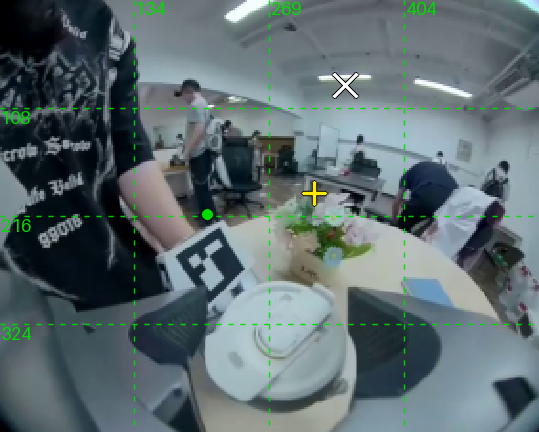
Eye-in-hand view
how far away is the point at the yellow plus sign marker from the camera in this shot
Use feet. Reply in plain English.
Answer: The image puts the point at the yellow plus sign marker at a depth of 11.5 feet.
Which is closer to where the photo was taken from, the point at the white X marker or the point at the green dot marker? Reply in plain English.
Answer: When the point at the white X marker and the point at the green dot marker are compared by distance to the camera, the closer is the point at the green dot marker.
